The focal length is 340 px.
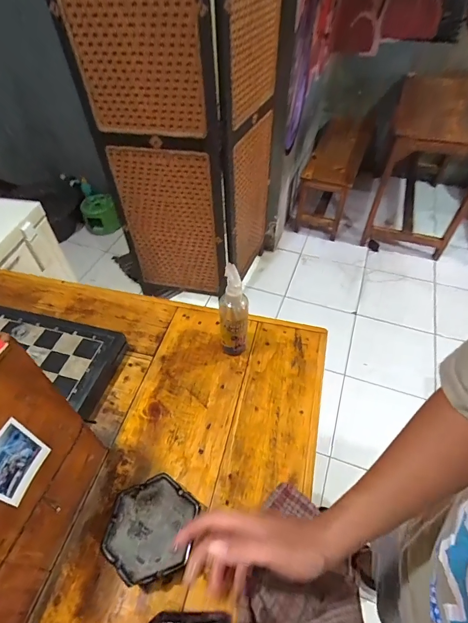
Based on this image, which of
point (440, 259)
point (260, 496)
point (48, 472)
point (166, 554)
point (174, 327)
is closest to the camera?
point (48, 472)

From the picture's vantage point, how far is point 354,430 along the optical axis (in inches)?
58.03

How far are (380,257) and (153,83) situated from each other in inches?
60.73

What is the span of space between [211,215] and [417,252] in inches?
53.48

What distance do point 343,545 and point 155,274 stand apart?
1606mm

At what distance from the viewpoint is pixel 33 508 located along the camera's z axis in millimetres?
375

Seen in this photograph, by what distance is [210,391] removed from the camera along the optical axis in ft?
1.968

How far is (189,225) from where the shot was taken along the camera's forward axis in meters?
1.519

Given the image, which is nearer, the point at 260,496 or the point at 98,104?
the point at 260,496

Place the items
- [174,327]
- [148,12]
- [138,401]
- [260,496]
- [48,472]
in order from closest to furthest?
1. [48,472]
2. [260,496]
3. [138,401]
4. [174,327]
5. [148,12]

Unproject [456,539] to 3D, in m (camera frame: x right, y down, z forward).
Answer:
(0.230, 0.235, 0.354)

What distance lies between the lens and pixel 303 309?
192.0 cm

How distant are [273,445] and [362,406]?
3.758 ft

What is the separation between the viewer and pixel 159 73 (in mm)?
1083

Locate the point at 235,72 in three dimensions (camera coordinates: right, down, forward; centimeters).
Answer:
(0.6, -83.7, 119.9)

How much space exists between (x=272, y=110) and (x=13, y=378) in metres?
1.393

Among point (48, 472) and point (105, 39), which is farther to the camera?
point (105, 39)

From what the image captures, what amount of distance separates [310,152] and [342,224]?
54.7 centimetres

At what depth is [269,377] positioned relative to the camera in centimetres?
62.9

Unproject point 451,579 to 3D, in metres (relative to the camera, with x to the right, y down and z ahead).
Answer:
(0.216, 0.266, 0.341)

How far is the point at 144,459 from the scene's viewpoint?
52.5 cm

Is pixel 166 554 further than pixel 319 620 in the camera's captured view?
Yes

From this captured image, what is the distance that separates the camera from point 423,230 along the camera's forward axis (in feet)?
7.660
